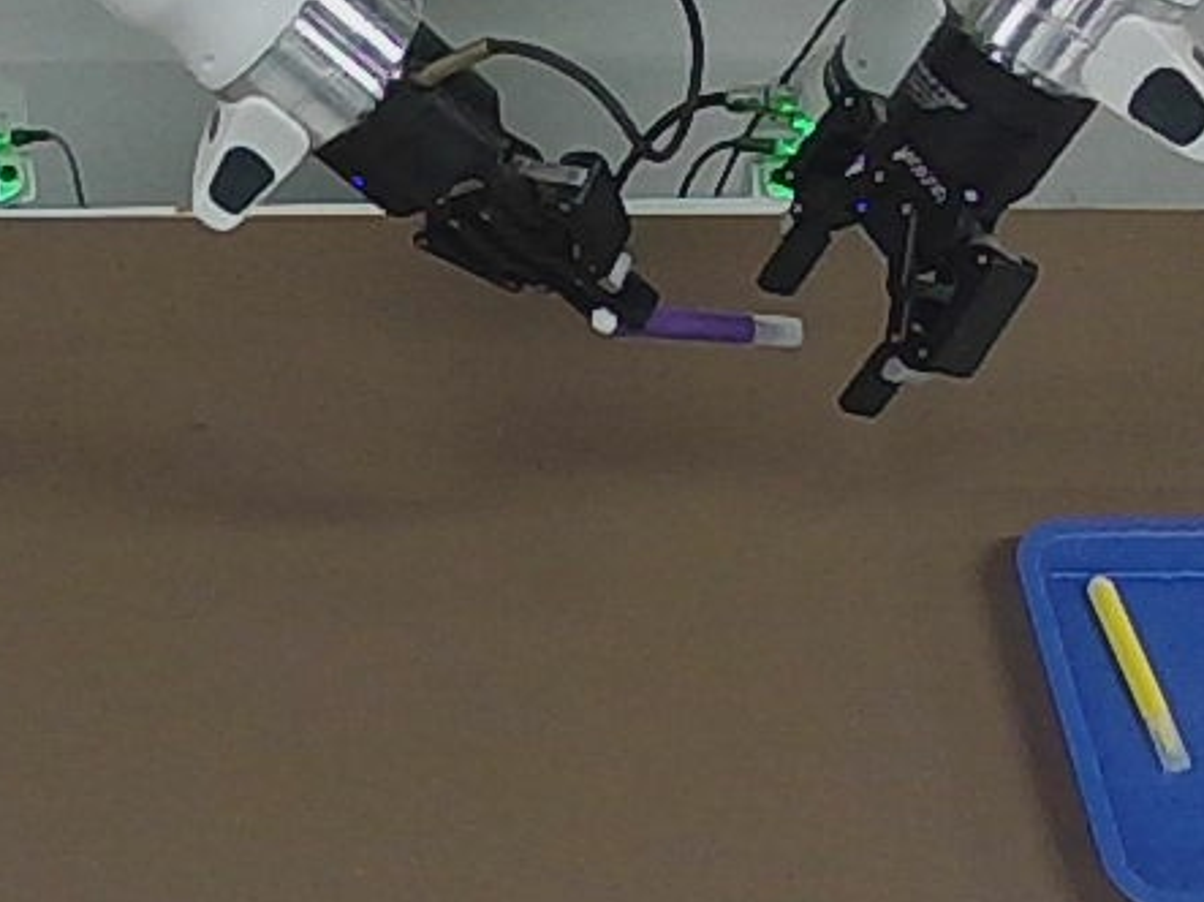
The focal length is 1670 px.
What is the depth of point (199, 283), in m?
1.207
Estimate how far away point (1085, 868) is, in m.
0.939
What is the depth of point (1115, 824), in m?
0.938
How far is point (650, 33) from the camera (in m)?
1.908
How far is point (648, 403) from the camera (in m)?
1.140
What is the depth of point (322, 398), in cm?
114.0
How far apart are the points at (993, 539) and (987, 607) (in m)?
0.051
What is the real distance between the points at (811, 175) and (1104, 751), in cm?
40.6
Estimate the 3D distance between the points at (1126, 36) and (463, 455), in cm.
53.7
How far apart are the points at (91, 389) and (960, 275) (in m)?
0.623
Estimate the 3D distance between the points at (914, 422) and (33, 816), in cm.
63.4
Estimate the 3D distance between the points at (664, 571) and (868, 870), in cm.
22.6
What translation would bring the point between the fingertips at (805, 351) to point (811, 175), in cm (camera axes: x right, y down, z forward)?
0.0, -8.4, -1.0
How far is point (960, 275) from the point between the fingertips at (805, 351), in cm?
11.1
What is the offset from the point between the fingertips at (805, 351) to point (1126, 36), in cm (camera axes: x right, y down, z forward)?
9.0, -10.7, -15.3
